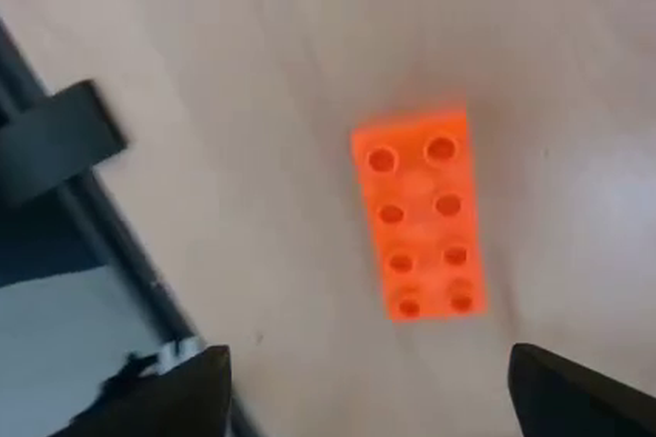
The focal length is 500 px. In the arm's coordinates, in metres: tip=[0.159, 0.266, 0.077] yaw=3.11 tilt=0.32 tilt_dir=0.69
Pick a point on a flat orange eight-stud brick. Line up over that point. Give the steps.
Flat orange eight-stud brick: pixel (420, 213)
Going straight down, the gripper lands at: (397, 248)
Error right in the picture ≈ 0.006 m
Error up in the picture ≈ 0.011 m
Picture right, in the arm's axes = (cos(yaw), sin(yaw)) = (cos(3.11), sin(3.11)) = (-1.000, 0.032)
Picture up, in the arm's axes = (-sin(yaw), cos(yaw)) = (-0.032, -1.000)
Move = error right × picture right + error up × picture up = 0.006 × (-1.000, 0.032) + 0.011 × (-0.032, -1.000) = (-0.006, -0.011) m
Target = tip + move = (0.159, 0.266) + (-0.006, -0.011) = (0.153, 0.255) m
Distance to move = √((-0.006)² + (-0.011)²) = 0.013 m
Lined up before the move (within 0.02 m)? 0.013 < 0.02, so yes
